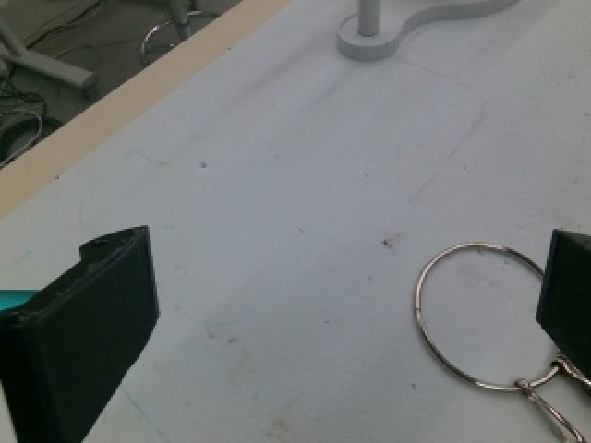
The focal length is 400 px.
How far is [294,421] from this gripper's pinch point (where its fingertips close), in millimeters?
142

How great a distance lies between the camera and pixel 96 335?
0.07 metres

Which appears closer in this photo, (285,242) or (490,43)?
(285,242)

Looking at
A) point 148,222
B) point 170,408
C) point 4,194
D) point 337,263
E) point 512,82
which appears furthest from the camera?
point 4,194

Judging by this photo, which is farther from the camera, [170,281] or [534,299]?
[170,281]

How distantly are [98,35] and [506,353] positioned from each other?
185.1 centimetres

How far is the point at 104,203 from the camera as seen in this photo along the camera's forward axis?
0.31 meters

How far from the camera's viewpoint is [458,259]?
0.825 feet

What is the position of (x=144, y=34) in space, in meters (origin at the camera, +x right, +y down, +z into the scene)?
(-0.590, -0.736, 1.582)

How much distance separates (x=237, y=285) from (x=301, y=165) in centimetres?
10.6

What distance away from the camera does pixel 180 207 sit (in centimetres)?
30.0

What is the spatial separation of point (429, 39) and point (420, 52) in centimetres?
2.2

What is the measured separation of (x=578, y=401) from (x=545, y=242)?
94 millimetres

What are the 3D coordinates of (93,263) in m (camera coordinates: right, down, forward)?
(-0.036, 0.008, 0.073)

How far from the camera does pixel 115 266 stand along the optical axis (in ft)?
0.24

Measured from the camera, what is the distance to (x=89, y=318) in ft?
0.22

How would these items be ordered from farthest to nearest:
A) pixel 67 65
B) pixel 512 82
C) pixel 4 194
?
pixel 67 65 → pixel 4 194 → pixel 512 82

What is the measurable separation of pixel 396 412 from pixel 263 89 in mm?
280

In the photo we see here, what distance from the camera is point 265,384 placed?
22.5 centimetres

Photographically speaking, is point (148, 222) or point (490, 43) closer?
point (148, 222)

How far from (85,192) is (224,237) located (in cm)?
12.6

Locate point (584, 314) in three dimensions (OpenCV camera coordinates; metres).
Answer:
(0.057, 0.018, 0.077)

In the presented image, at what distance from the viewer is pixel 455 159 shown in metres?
0.29

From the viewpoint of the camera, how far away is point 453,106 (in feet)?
1.06

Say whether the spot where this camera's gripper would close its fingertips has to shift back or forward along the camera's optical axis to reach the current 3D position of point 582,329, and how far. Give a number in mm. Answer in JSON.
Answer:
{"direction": "back", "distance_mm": 35}

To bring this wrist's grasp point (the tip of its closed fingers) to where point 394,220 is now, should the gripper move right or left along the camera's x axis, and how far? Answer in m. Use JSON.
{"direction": "right", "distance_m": 0.055}

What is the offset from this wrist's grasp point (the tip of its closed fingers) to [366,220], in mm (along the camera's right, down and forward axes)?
(36, -8, 162)
